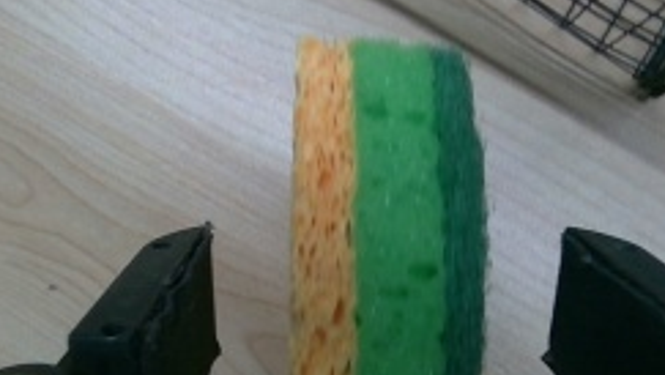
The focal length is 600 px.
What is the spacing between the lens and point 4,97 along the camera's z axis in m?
0.187

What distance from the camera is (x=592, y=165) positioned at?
7.04 inches

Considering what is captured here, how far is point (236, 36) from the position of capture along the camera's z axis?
0.187 m

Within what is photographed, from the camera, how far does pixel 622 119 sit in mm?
180

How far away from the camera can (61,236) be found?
18.1cm

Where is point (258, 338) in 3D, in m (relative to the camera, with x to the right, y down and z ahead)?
(-0.022, 0.046, 0.177)

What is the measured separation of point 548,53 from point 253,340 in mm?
125

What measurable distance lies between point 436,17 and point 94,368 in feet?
0.495

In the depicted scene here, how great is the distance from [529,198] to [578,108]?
0.031 m

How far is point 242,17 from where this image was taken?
188 millimetres

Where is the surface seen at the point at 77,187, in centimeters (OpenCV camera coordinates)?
(-7.8, 0.0, 18.3)

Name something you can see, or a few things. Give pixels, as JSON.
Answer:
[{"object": "layered sponge", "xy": [389, 313]}]

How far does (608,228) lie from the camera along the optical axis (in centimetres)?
17.6

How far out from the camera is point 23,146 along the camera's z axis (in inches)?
7.28

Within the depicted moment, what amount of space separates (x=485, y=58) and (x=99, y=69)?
11.9 centimetres
